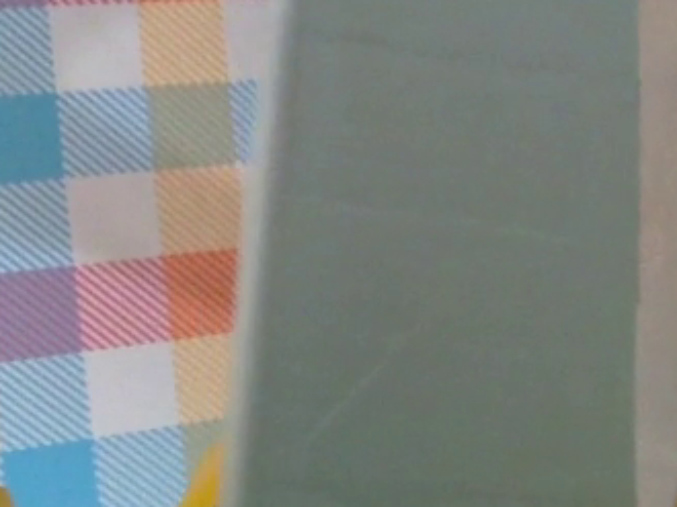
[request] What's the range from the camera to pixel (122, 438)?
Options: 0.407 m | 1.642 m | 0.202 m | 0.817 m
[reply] 0.817 m
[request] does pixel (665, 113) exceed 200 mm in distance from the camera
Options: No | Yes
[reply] Yes
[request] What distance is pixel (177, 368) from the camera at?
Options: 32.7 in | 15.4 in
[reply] 32.7 in
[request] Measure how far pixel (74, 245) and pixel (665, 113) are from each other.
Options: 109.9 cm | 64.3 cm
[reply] 64.3 cm
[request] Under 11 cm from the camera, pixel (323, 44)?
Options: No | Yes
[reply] Yes
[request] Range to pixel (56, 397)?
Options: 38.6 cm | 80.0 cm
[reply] 80.0 cm
